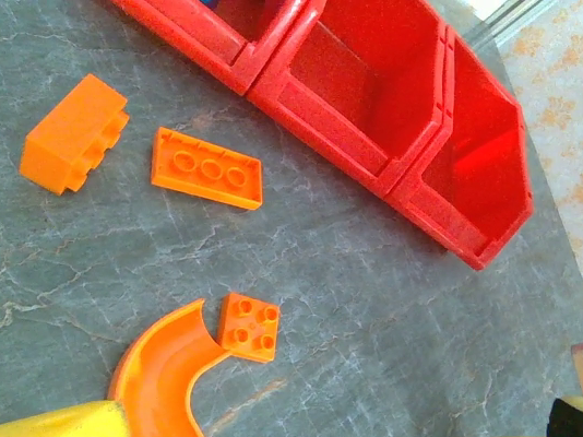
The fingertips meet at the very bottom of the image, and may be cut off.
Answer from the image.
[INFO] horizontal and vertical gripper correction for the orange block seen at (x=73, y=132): left by 11.4 centimetres / up by 4.2 centimetres
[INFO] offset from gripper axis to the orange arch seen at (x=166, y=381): left by 7.6 centimetres / down by 6.0 centimetres
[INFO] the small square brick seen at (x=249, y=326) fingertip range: 14.6 centimetres
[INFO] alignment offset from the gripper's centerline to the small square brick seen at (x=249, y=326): left by 4.7 centimetres / down by 6.0 centimetres
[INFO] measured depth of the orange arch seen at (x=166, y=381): 19.2 centimetres
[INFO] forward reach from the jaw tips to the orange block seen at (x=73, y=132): 12.0 centimetres
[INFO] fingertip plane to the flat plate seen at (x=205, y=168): 17.8 centimetres
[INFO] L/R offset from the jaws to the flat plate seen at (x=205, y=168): left by 7.6 centimetres
